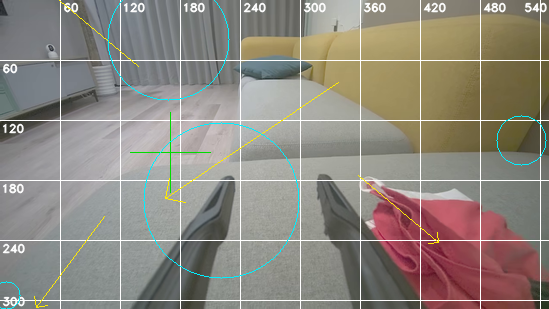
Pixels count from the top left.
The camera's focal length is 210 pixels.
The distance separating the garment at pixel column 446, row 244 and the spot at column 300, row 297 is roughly 12.4 cm.
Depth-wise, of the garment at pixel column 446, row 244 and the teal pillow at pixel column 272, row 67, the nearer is the garment.
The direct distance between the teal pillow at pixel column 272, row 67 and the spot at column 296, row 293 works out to 160.5 cm.
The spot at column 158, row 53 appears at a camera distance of 317.5 cm.
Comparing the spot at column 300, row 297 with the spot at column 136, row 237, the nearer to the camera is the spot at column 300, row 297.
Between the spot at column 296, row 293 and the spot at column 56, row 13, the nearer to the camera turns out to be the spot at column 296, row 293.
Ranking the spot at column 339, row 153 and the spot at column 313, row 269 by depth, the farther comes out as the spot at column 339, row 153.
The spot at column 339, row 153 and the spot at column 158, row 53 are 364.0 cm apart.
